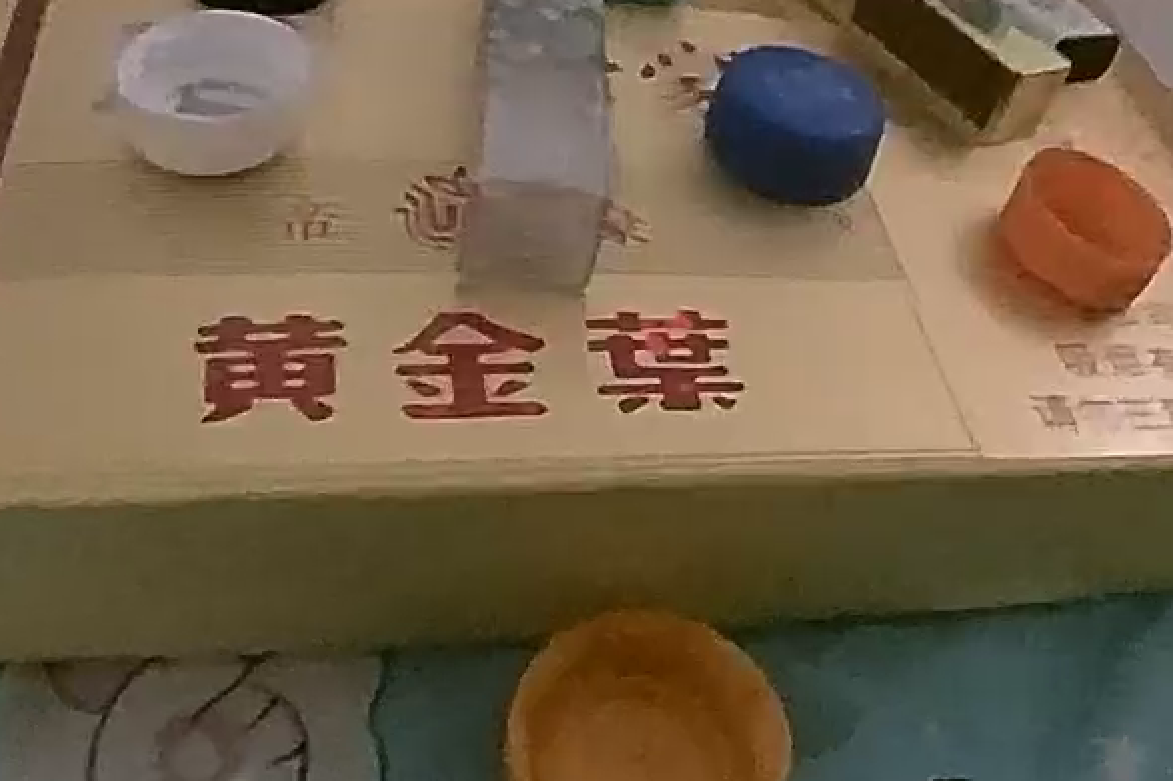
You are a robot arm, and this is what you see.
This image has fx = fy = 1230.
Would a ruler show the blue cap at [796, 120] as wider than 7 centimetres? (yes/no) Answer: No
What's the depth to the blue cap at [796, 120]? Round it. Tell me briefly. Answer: From the viewpoint of this photo, the blue cap at [796, 120] is 19 centimetres away.
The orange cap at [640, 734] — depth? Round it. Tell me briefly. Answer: Measured from the camera, the orange cap at [640, 734] is 13 centimetres away.
